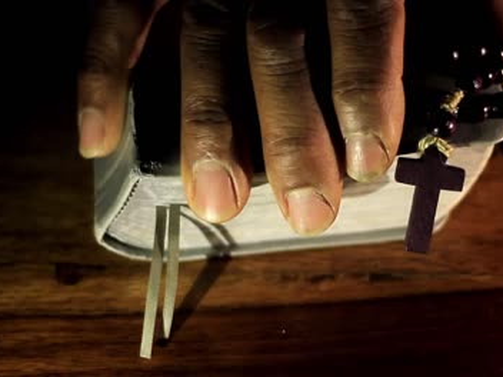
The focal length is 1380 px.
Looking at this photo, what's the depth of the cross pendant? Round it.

About 42 cm

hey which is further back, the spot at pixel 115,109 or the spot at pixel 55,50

The spot at pixel 55,50

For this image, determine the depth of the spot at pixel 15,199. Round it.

About 45 cm

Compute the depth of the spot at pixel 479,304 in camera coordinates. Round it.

About 44 cm

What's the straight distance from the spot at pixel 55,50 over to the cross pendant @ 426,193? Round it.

About 17 cm

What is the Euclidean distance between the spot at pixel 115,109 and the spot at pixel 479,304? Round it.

About 13 cm

